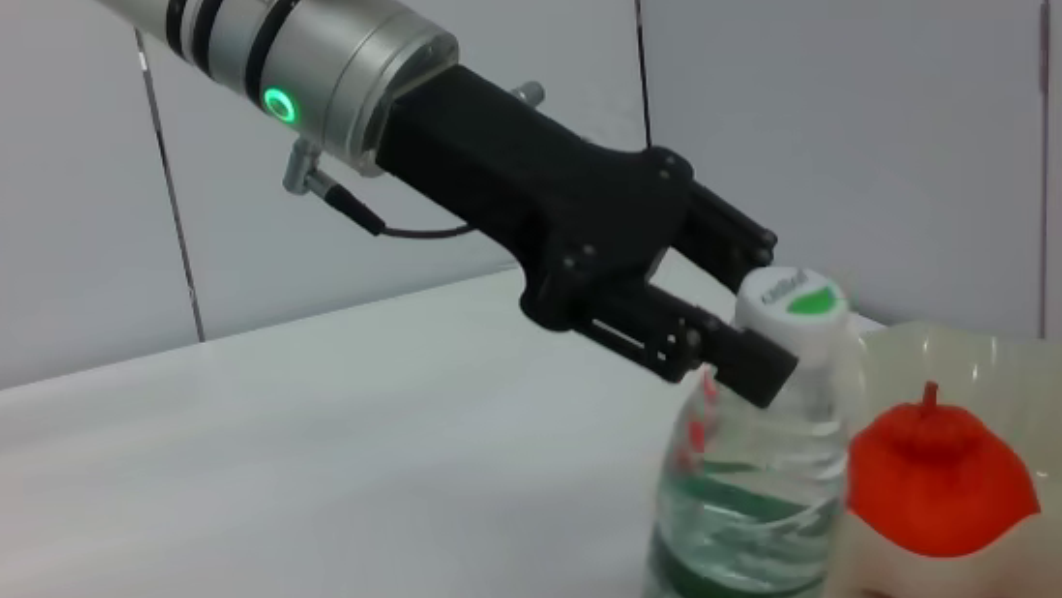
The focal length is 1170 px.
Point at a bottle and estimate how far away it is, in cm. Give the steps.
Position in the image: (755, 478)
Edges: (662, 475), (842, 502)
Size in the image = sqrt((842 - 662)**2 + (502 - 475)**2) = 182 px
Physical size ~ 5.8 cm
Distance from the camera = focal length * physical size / size in the image = 1170 * 5.8 / 182 = 37.3 cm
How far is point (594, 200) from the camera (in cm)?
36.6
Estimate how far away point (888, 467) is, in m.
0.491
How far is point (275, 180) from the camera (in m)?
0.902
